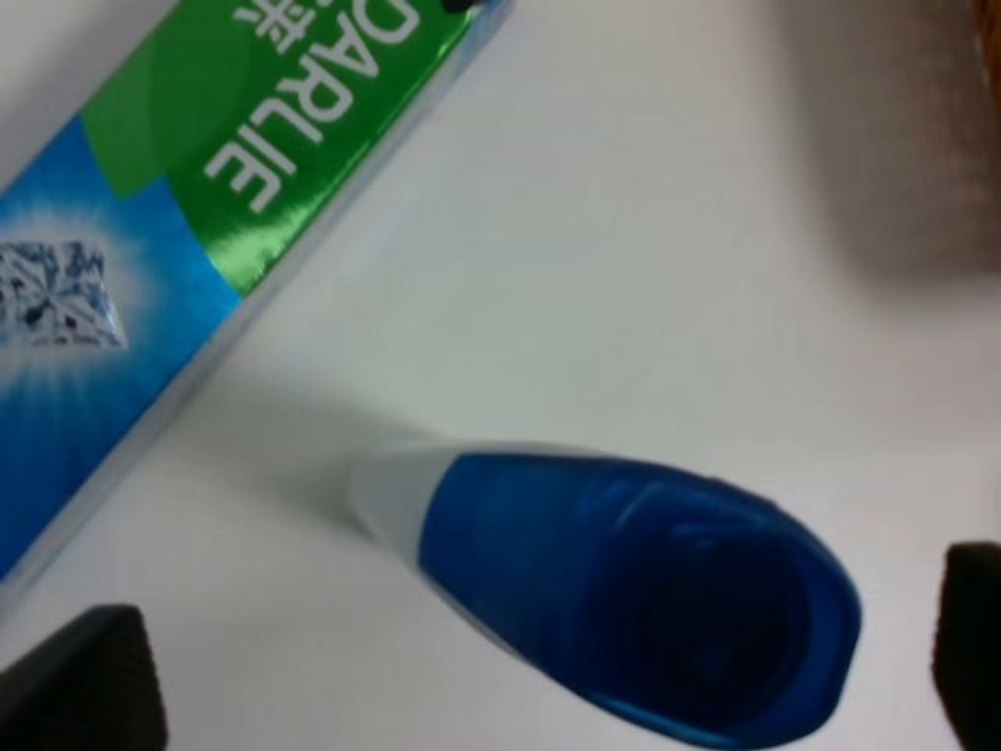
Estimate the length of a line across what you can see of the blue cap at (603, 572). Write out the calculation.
True size ≈ 6.0 cm
Endpoints: (431, 501), (846, 672)
Apparent size = sqrt((846 - 431)^2 + (672 - 501)^2) = 449 px
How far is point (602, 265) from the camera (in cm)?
28.9
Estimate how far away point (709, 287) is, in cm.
29.7
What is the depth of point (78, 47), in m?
0.257
